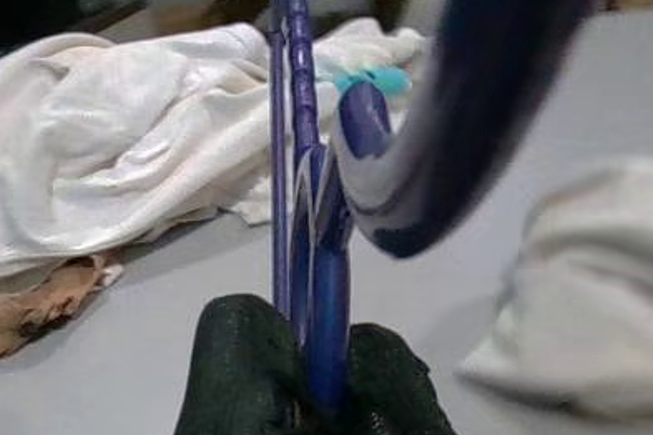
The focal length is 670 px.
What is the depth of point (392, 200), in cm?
6.2
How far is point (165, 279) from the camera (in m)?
0.404
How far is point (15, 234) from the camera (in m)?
0.399
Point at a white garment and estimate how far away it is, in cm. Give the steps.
Location: (642, 311)
Edges: (622, 161), (622, 417)
Size in pixels = 417 - 161 = 256 px
Actual size ≈ 9.0 cm
Depth = focal length * actual size / size in pixels = 670 * 9.0 / 256 = 23.6 cm
